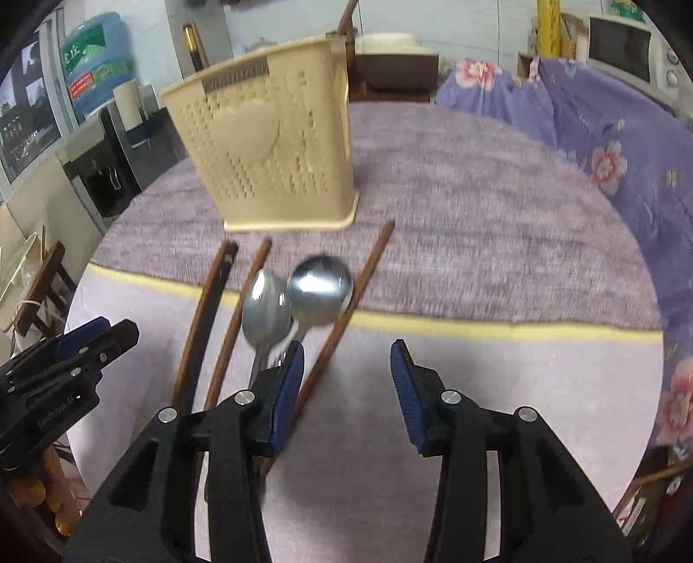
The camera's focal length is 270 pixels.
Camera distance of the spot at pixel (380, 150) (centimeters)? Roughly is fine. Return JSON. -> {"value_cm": 33}
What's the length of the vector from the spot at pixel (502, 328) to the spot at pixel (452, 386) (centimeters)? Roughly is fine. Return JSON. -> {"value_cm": 5}
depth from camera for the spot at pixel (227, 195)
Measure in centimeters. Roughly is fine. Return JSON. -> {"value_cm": 22}
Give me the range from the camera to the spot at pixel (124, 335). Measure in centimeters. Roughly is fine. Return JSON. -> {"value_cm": 12}
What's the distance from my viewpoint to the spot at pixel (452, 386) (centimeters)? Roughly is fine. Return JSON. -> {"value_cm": 13}
